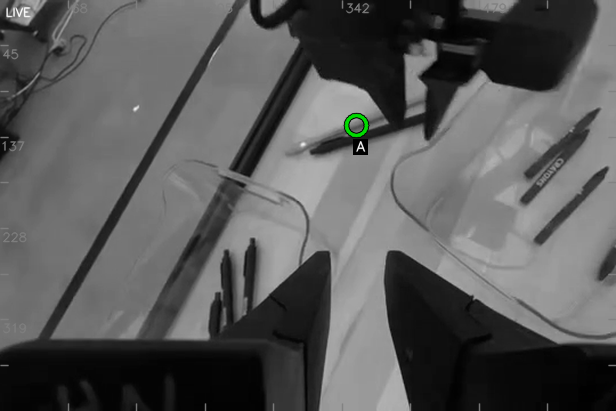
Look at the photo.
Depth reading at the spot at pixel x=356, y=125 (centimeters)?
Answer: about 42.4 centimetres
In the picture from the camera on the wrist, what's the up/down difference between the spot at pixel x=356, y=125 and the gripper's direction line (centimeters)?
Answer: up 0.1 centimetres
